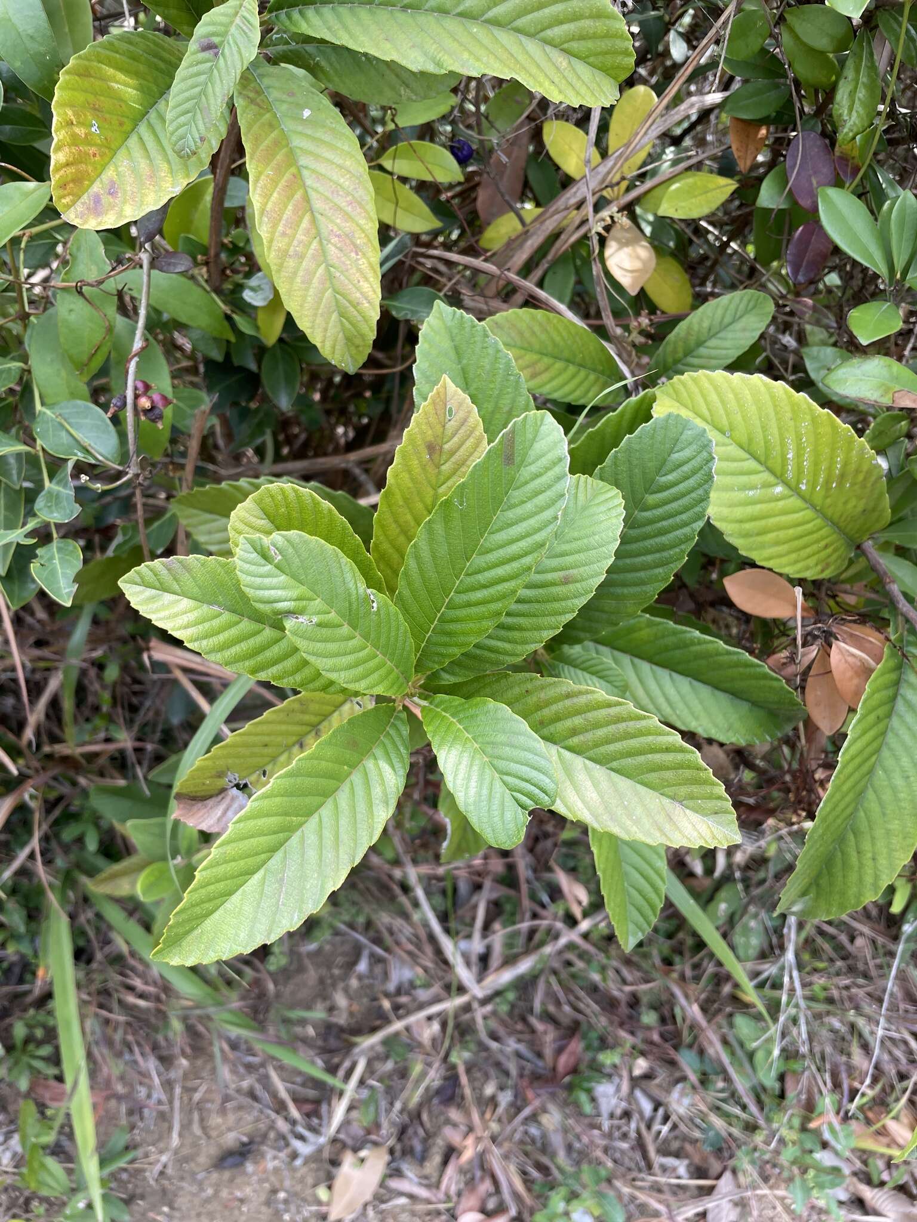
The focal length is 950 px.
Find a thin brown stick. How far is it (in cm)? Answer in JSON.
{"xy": [219, 199], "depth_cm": 40.6}
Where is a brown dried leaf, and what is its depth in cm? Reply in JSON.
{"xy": [505, 176], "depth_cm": 49.3}
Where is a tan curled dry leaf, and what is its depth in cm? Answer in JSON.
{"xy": [765, 594], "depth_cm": 42.6}
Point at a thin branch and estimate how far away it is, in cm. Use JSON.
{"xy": [132, 396], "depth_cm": 40.4}
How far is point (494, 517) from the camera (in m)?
0.304
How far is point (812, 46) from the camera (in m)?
0.392
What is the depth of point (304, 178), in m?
0.340
